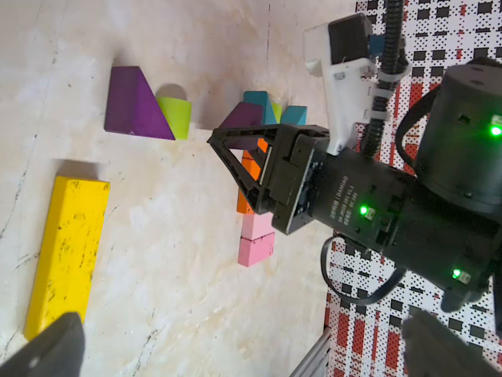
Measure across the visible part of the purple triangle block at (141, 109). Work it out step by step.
Physical size ~ 3.4 cm
Endpoints: (138, 135), (146, 80)
Size in the image = sqrt((146 - 138)**2 + (135 - 80)**2) = 56 px
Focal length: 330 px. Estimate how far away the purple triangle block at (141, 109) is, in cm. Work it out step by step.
Distance from the camera = focal length * physical size / size in the image = 330 * 3.4 / 56 = 20.0 cm
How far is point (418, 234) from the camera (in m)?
0.199
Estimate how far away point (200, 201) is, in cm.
31.6
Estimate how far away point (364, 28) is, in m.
0.230
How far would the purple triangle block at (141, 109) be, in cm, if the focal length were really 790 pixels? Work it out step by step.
Distance from the camera = focal length * physical size / size in the image = 790 * 3.4 / 56 = 48.0 cm
